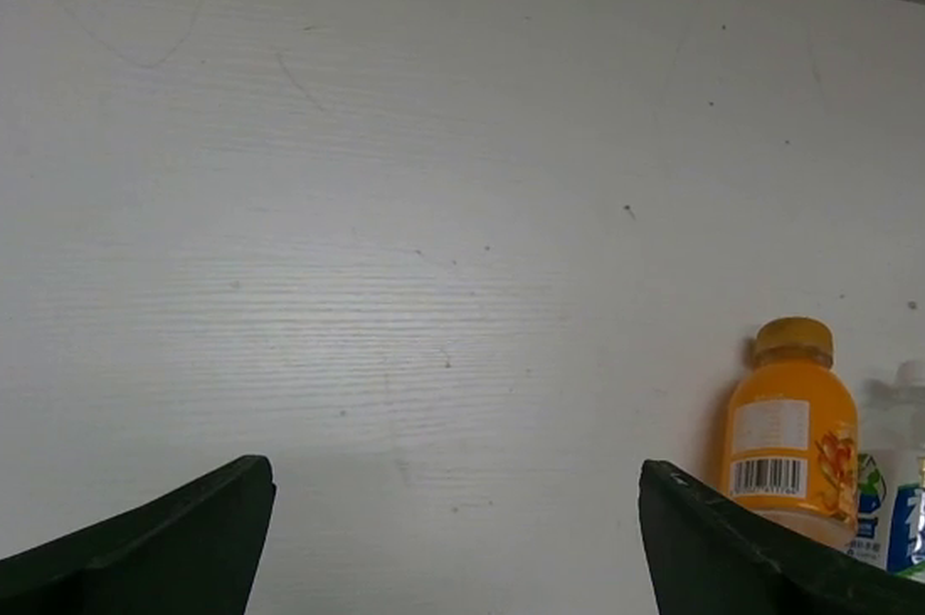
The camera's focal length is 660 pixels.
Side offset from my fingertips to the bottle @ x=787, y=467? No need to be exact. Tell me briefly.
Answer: Something like 150 millimeters to the right.
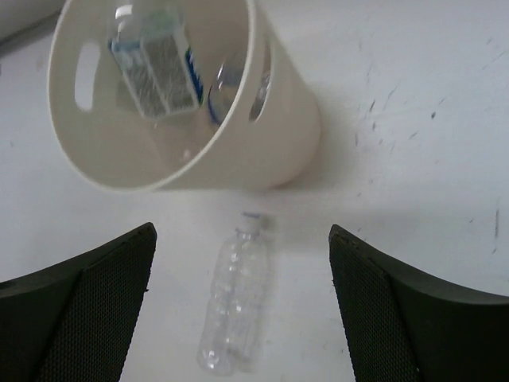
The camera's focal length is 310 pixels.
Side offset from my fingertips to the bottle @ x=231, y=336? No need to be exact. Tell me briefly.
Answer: Something like 29 millimeters to the left.
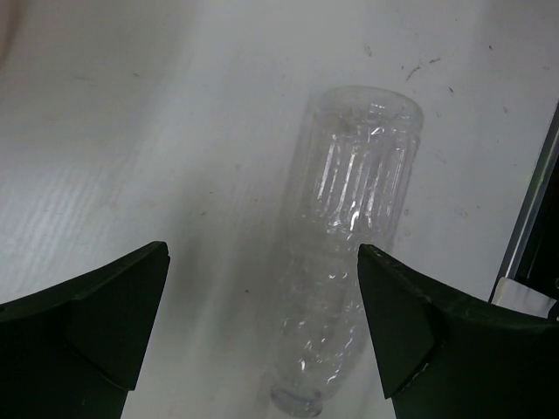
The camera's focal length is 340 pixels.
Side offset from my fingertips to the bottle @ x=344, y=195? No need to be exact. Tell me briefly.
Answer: Something like 55 millimeters to the right.
